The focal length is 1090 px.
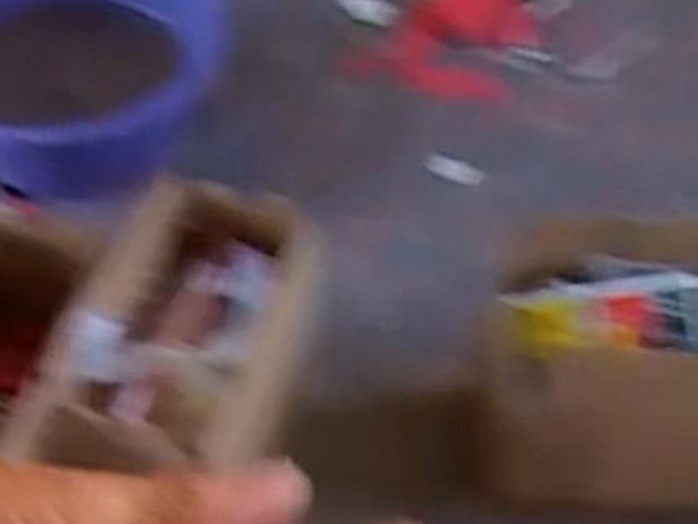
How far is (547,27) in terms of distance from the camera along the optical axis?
3.955ft

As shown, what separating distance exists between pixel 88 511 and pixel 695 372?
1.711 ft

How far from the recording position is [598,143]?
1.051 meters

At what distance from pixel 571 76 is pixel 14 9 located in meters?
0.568

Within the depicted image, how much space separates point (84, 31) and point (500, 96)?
1.350 feet

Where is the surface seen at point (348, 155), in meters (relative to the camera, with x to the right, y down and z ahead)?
(-0.002, -0.102, 1.068)

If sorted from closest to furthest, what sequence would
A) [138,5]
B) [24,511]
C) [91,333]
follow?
[24,511], [91,333], [138,5]

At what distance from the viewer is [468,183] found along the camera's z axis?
3.440 ft

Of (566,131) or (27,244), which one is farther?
(566,131)

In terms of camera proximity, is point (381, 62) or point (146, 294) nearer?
point (146, 294)

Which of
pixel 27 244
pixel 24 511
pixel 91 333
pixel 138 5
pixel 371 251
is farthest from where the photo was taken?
pixel 138 5

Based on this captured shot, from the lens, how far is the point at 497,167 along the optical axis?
104.8 cm

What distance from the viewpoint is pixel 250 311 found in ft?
2.323

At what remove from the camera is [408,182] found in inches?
41.07

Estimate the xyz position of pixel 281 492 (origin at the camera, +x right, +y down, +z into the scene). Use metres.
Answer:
(-0.016, 0.056, 0.261)

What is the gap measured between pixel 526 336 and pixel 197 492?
1.665ft

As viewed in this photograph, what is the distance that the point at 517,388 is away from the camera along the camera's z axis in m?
0.751

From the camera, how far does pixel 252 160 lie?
1098mm

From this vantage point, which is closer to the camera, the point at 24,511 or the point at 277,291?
the point at 24,511

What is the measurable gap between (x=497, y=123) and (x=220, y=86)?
272 mm

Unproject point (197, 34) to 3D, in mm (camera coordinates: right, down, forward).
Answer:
(-147, -218, 1059)

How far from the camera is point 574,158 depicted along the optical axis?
1048mm

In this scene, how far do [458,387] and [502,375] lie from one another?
0.324ft
